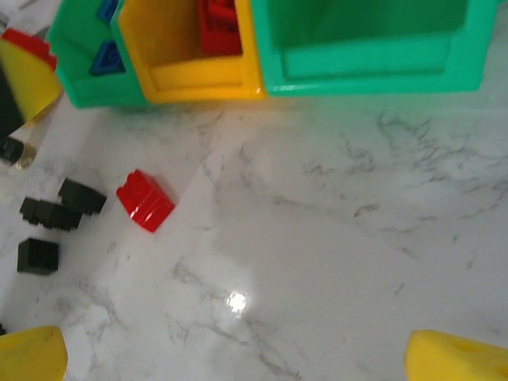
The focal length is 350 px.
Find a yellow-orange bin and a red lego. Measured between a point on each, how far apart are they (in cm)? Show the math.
Yellow-orange bin: pixel (158, 28), depth ≈ 28.8 cm
Red lego: pixel (146, 202), depth ≈ 28.6 cm
Offset across the image ≈ 14.6 cm
Depth offset = 28.8 - 28.6 = 0.2 cm
Total distance = sqrt(offset across the image^2 + depth offset^2) = sqrt(14.6^2 + 0.2^2) = 14.6 cm
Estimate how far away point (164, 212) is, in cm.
29.0
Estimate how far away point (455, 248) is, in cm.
17.8
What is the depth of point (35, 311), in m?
0.355
